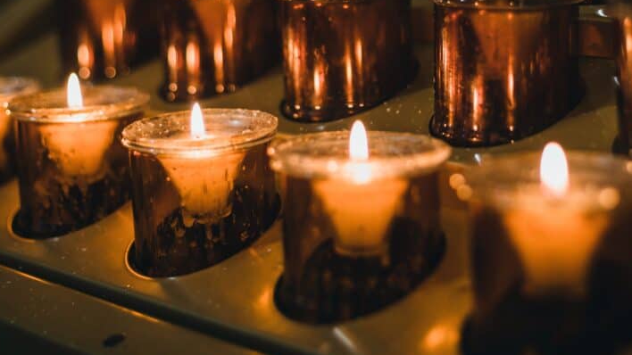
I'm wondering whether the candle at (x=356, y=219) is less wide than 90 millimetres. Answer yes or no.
yes
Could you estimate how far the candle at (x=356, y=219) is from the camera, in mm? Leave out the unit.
533
